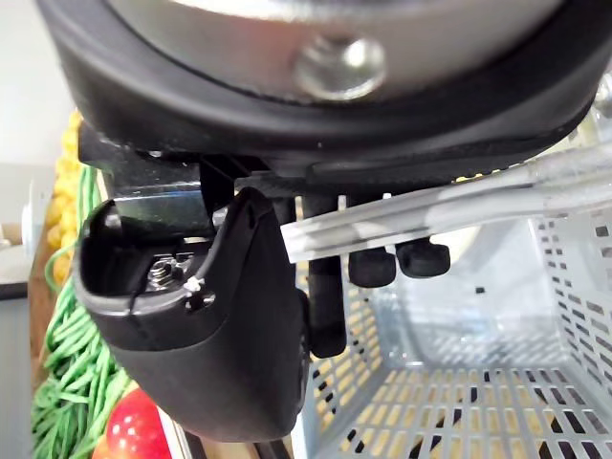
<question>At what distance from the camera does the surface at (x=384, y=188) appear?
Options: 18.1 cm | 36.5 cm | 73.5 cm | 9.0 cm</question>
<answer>9.0 cm</answer>
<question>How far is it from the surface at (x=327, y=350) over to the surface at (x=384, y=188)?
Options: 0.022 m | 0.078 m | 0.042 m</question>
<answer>0.078 m</answer>
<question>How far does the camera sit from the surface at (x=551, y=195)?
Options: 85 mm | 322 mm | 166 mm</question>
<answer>85 mm</answer>
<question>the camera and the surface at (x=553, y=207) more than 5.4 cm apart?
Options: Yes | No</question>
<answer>Yes</answer>
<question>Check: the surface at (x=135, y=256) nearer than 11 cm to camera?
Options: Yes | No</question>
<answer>Yes</answer>
